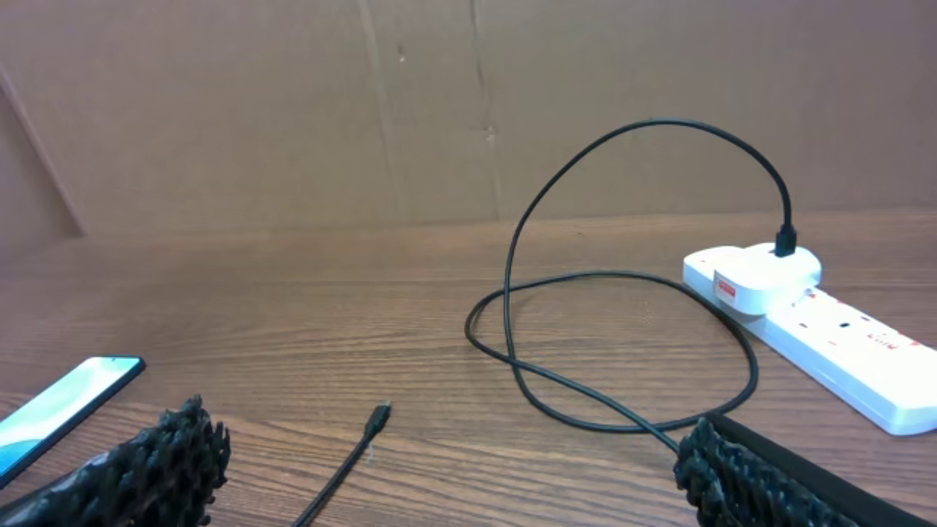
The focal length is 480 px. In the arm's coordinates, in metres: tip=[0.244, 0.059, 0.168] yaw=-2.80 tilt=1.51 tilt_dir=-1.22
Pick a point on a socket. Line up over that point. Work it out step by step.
Socket: at (848, 330)
Spot straight below the gripper: below the picture
Gap right in the picture ≈ 0.237 m
Gap up in the picture ≈ 0.196 m
Picture right, in the arm's axes = (cos(yaw), sin(yaw)) = (cos(-2.80), sin(-2.80)) = (-0.942, -0.335)
Picture up, in the arm's axes = (-sin(yaw), cos(yaw)) = (0.335, -0.942)
Move = gap right × picture right + gap up × picture up = 0.237 × (-0.942, -0.335) + 0.196 × (0.335, -0.942) = (-0.158, -0.264) m
New position = tip + move = (0.244, 0.059) + (-0.158, -0.264) = (0.086, -0.205) m
Distance to move = √((-0.158)² + (-0.264)²) = 0.308 m
Lined up before moving (within 0.02 m)? 0.308 ≥ 0.02, so no
